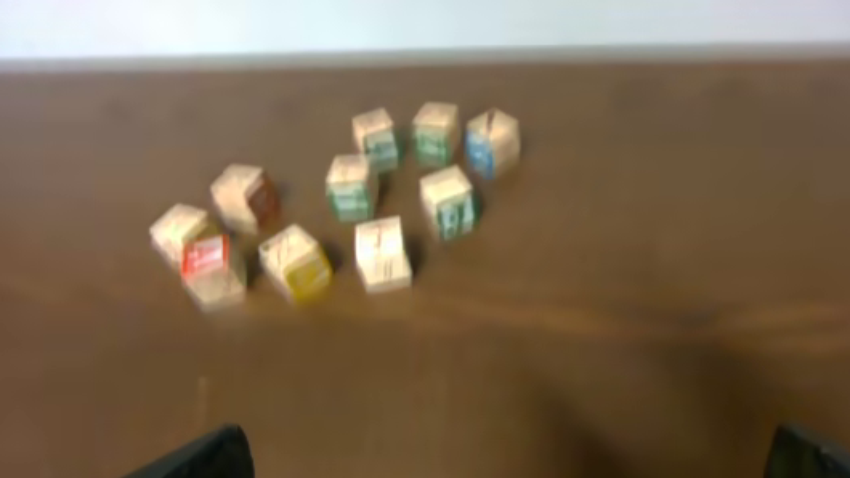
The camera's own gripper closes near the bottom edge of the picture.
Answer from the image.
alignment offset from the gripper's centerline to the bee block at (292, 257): Left: 0.131 metres, down: 0.050 metres.
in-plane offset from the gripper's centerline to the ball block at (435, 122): Left: 0.053 metres, up: 0.015 metres.
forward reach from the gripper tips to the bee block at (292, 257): 0.228 metres.
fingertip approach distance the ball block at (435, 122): 0.346 metres.
